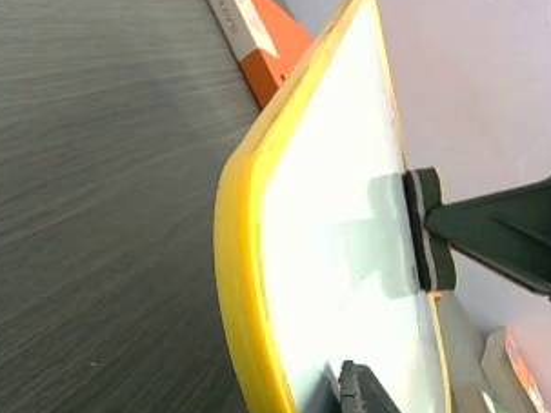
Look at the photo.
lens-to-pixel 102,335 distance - 27.6 centimeters
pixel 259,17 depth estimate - 60.3 centimeters
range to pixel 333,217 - 17.7 centimeters
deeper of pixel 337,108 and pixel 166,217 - Pixel 166,217
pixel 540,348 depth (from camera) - 82.3 centimeters
